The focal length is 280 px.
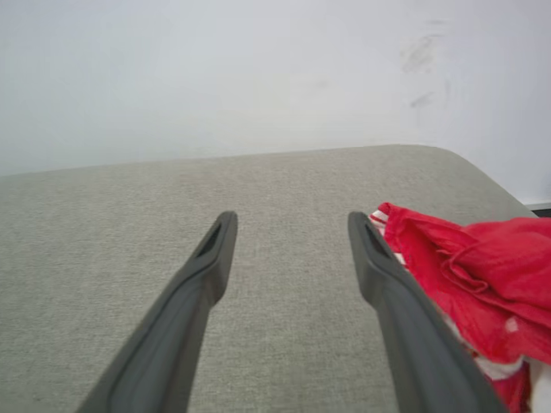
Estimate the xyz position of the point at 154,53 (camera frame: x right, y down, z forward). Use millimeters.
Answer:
(-222, -280, 512)

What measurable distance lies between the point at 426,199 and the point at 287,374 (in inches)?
9.69

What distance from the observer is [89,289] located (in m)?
0.239

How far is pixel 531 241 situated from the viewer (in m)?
0.176

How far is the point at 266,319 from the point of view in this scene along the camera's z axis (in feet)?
0.683

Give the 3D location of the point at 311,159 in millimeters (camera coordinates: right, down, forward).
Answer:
(55, -71, 422)

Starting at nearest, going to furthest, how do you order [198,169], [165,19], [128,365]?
[128,365] → [198,169] → [165,19]

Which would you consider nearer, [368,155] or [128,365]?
[128,365]

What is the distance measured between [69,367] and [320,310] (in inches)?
7.02

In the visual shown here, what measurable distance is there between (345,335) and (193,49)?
0.530m

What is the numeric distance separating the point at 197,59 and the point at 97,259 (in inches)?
16.19

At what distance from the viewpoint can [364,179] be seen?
35.5cm

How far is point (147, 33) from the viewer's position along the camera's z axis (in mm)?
493

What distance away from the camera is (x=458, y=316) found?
0.554ft

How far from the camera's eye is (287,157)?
44.0cm

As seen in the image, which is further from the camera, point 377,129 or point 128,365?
point 377,129

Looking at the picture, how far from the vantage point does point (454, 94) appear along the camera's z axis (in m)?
0.558

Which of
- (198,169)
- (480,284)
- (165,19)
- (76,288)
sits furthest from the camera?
(165,19)

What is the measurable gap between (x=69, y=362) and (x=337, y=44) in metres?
0.576

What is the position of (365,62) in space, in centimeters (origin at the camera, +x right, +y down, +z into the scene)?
(17.3, -27.8, 52.4)

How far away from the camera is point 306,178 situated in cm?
36.5

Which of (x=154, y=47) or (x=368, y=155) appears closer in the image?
(x=368, y=155)

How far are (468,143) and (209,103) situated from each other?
1.931 ft
